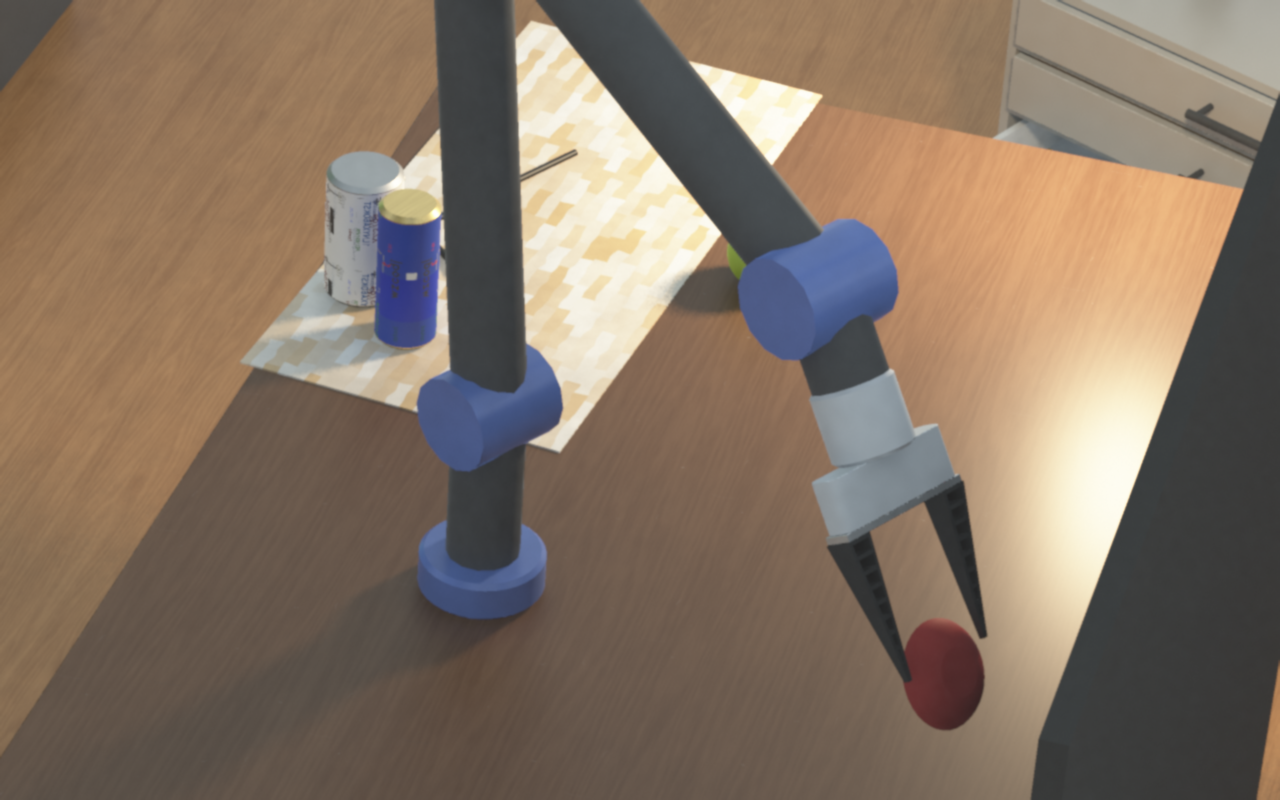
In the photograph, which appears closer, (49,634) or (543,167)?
(543,167)

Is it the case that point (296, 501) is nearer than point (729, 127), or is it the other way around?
point (729, 127)

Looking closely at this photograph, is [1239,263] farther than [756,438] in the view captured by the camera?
No

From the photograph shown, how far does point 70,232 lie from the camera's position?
5.771 metres

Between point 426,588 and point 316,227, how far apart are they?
74.94 inches

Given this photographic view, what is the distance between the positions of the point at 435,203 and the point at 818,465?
0.390 meters

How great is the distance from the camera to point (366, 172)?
13.918 ft

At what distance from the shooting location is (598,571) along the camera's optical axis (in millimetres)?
4004

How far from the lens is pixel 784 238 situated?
3.522 metres

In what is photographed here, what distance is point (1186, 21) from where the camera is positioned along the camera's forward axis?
5461 mm

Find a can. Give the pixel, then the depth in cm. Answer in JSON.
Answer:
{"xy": [355, 223], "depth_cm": 423.9}

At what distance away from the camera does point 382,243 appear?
418.9cm

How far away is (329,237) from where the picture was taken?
4.265m

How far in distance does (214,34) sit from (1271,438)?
2304mm

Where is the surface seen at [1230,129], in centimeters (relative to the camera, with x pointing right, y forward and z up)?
(63.4, 536.1, 29.0)

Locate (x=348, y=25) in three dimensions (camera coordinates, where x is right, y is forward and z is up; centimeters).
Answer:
(-36.1, 619.1, 46.4)

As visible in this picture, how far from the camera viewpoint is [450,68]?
146.05 inches

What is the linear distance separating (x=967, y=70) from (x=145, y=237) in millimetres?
1084
